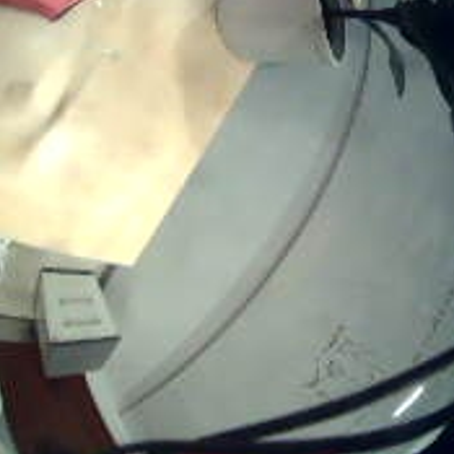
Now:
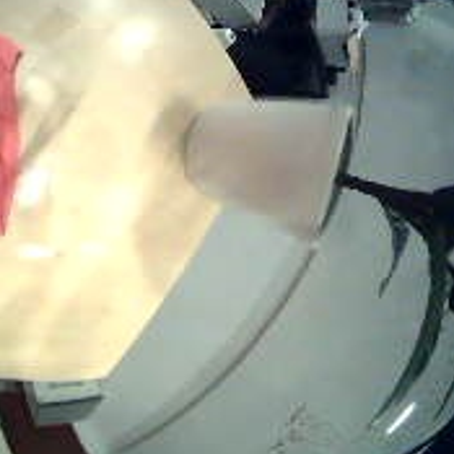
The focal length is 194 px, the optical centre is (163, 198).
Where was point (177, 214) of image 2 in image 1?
[213, 62]
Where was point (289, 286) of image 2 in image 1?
[316, 195]
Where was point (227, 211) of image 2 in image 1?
[250, 133]
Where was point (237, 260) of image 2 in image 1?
[262, 176]
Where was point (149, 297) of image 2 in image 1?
[188, 147]
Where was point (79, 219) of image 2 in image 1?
[137, 32]
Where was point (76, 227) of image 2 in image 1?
[134, 38]
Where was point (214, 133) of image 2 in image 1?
out of view
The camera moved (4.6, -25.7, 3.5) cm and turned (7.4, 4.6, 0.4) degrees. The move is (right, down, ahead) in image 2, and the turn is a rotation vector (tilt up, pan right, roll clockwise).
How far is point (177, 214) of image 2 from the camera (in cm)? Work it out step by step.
Same point in image 1: (213, 62)
Lens distortion: too large to triangulate
Depth: about 34.1 cm
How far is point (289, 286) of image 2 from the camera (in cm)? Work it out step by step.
Same point in image 1: (316, 195)
Lens distortion: too large to triangulate
Depth: about 59.7 cm
